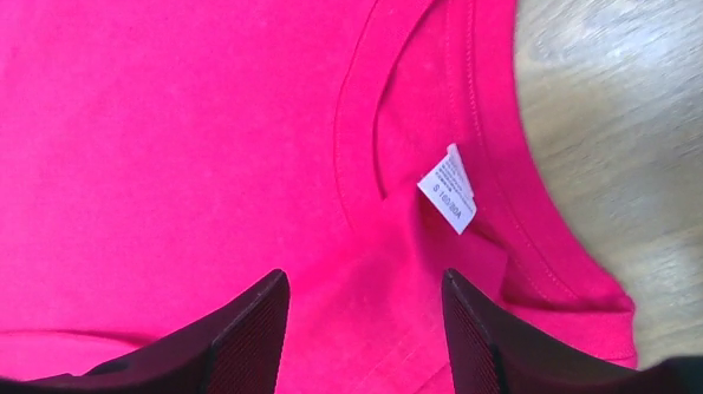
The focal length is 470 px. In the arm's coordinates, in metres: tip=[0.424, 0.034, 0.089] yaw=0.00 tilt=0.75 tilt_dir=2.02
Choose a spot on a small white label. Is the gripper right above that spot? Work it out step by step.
Small white label: pixel (444, 185)
Spot straight below the gripper: (423, 233)
Error right in the image ≈ 0.016 m
Error up in the image ≈ 0.025 m
Image right, in the arm's axes = (cos(yaw), sin(yaw)) = (cos(0.00), sin(0.00)) = (1.000, 0.000)
Image up, in the arm's axes = (-sin(yaw), cos(yaw)) = (0.000, 1.000)
Move = error right * image right + error up * image up = 0.016 * (1.000, 0.000) + 0.025 * (0.000, 1.000) = (0.016, 0.025) m
Goal = tip + move = (0.424, 0.034) + (0.016, 0.025) = (0.440, 0.059) m
Length of the move = sqrt(0.016^2 + 0.025^2) = 0.030 m
Lined up (within 0.02 m)? 0.030 >= 0.02, so no
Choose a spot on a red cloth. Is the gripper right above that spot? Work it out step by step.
Red cloth: pixel (229, 106)
Spot straight below the gripper: (423, 233)
Error right in the image ≈ -0.103 m
Error up in the image ≈ 0.058 m
Image right, in the arm's axes = (cos(yaw), sin(yaw)) = (cos(0.00), sin(0.00)) = (1.000, 0.000)
Image up, in the arm's axes = (-sin(yaw), cos(yaw)) = (0.000, 1.000)
Move = error right * image right + error up * image up = -0.103 * (1.000, 0.000) + 0.058 * (0.000, 1.000) = (-0.103, 0.058) m
Goal = tip + move = (0.424, 0.034) + (-0.103, 0.058) = (0.321, 0.092) m
Length of the move = sqrt((-0.103)^2 + 0.058^2) = 0.118 m
Lined up (within 0.02 m)? 0.118 >= 0.02, so no
